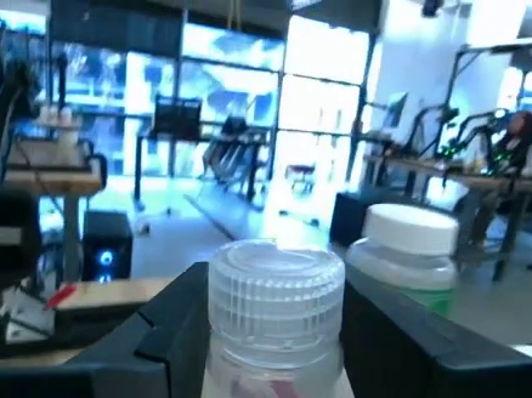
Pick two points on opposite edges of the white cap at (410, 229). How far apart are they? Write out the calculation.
Real size ≈ 5.0 cm
Edge pixels: (365, 223), (455, 236)
Apparent size = √((455 − 365)² + (236 − 223)²) = 91 px
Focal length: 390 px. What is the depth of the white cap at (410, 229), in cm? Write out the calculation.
Depth = focal length × real size / apparent size = 390 × 5.0 / 91 = 21.4 cm
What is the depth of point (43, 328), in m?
0.48
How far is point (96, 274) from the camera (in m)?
1.87
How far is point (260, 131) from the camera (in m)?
4.77
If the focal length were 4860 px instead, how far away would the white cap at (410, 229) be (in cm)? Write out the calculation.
Depth = focal length × real size / apparent size = 4860 × 5.0 / 91 = 267.0 cm
